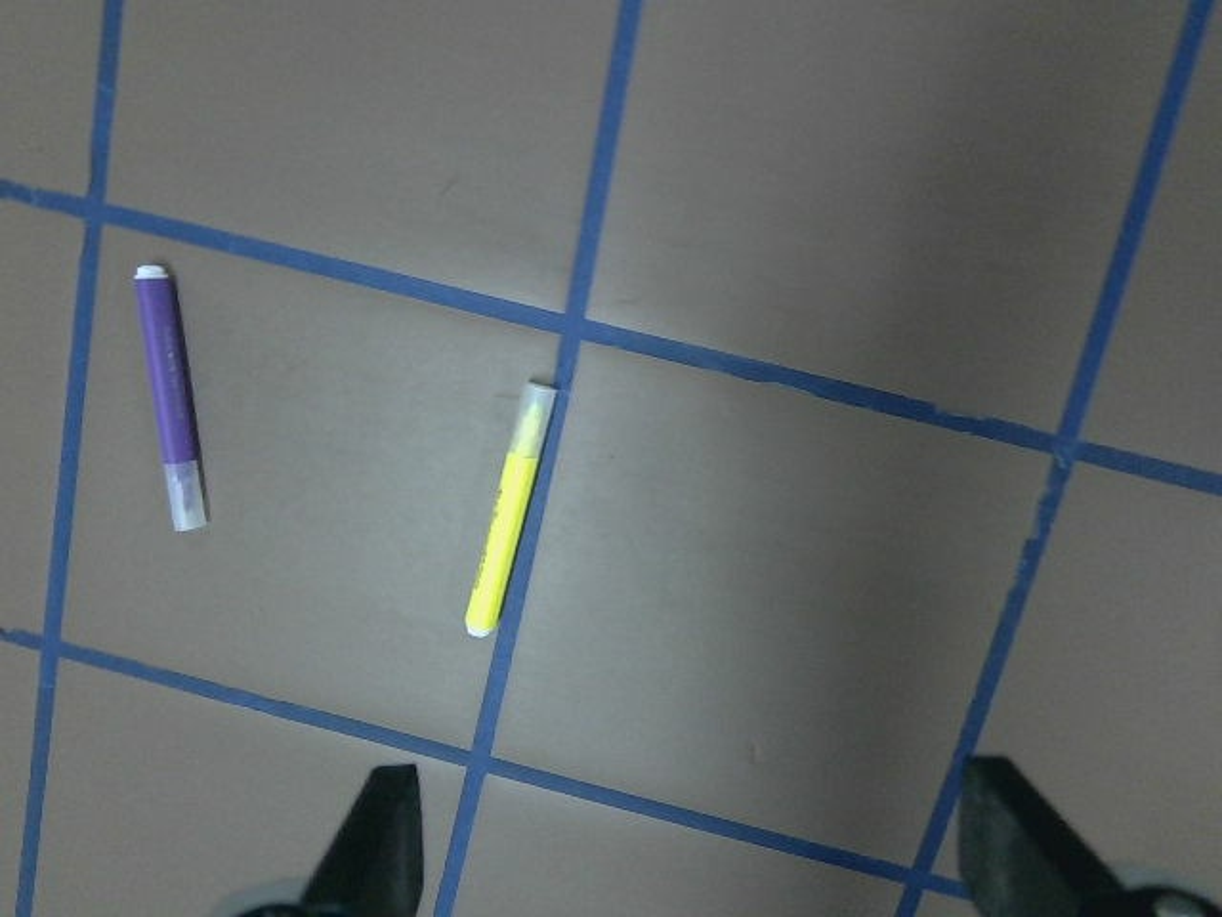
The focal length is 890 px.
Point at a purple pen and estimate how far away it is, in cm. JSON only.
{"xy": [155, 287], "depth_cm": 42.7}
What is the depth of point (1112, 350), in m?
0.410
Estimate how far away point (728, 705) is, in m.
0.459
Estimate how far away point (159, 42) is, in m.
0.415
